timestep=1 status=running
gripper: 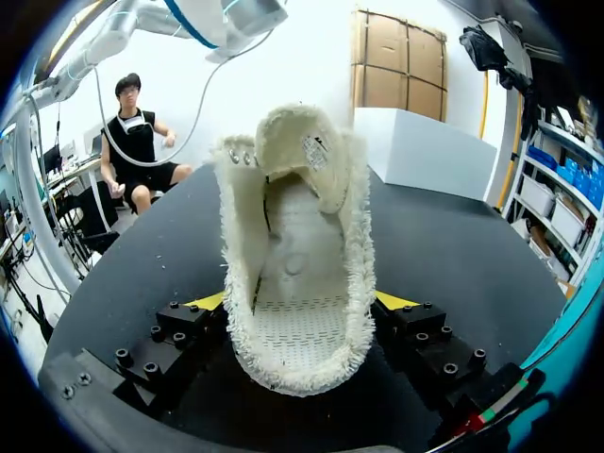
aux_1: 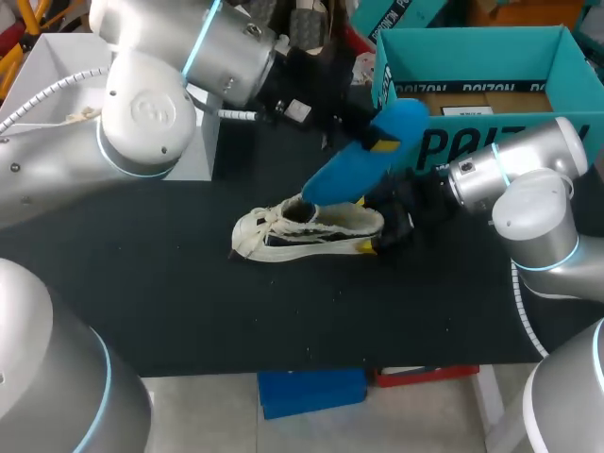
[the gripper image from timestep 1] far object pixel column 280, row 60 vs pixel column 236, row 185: pixel column 280, row 60
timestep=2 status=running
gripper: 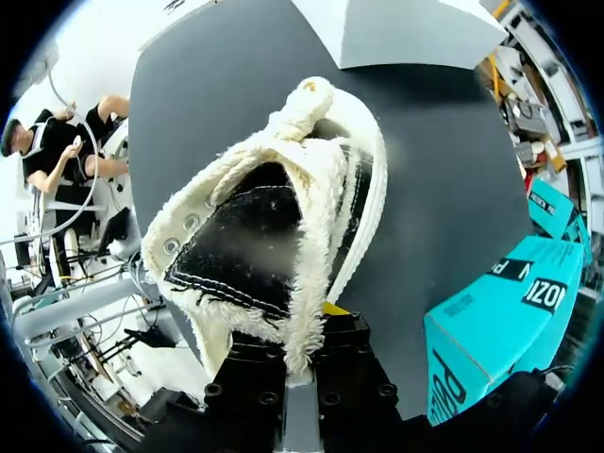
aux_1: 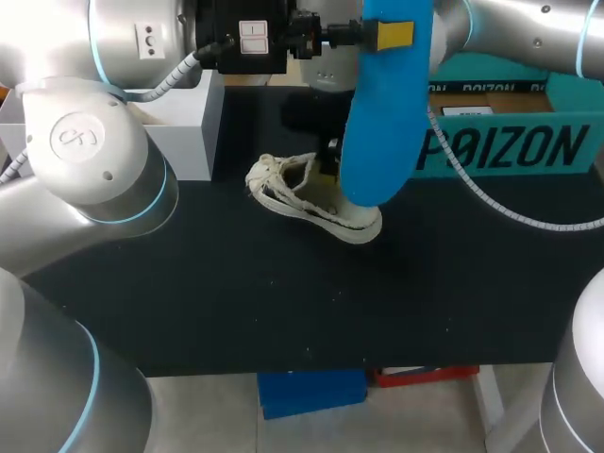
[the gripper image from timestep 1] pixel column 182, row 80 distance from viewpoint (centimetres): 115.0
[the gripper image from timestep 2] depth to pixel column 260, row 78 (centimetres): 22.0
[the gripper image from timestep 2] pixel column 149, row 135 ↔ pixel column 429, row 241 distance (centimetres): 45.7
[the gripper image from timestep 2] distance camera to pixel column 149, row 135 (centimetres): 24.1
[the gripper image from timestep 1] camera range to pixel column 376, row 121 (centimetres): 36.8
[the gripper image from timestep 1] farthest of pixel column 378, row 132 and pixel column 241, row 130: pixel column 241, row 130
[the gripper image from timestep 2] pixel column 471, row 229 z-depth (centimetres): 20.5
